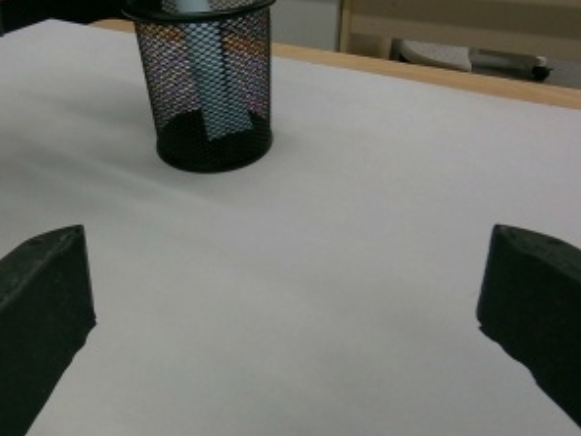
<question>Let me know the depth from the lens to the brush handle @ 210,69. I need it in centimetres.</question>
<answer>23 cm.</answer>
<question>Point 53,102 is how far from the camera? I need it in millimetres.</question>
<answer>356 mm.</answer>
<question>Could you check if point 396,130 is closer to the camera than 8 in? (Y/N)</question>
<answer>N.</answer>
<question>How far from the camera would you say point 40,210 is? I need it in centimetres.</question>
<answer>24 cm.</answer>
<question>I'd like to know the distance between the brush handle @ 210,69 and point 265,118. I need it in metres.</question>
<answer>0.06 m.</answer>
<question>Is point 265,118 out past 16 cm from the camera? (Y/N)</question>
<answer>Y.</answer>
